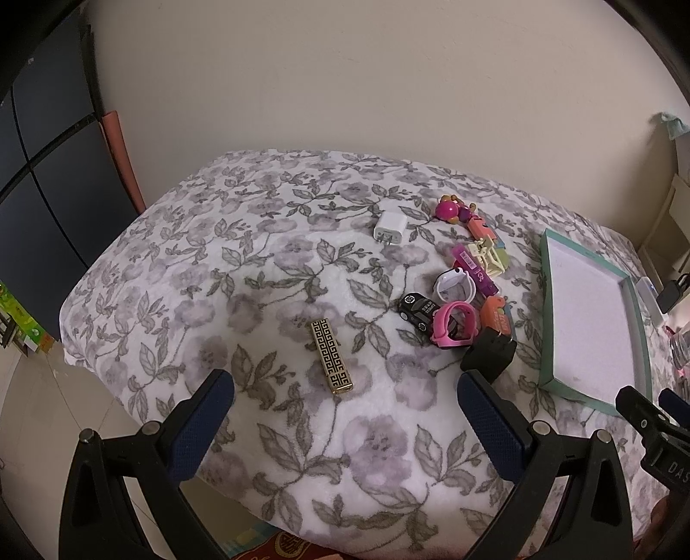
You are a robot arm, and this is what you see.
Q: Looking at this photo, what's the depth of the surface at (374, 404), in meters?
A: 0.238 meters
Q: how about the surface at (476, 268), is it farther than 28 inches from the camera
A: no
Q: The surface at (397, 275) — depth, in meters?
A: 0.341 meters
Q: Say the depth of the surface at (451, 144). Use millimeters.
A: 517 millimeters
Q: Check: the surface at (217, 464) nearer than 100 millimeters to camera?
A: no
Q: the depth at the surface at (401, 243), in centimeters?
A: 38.0 centimeters
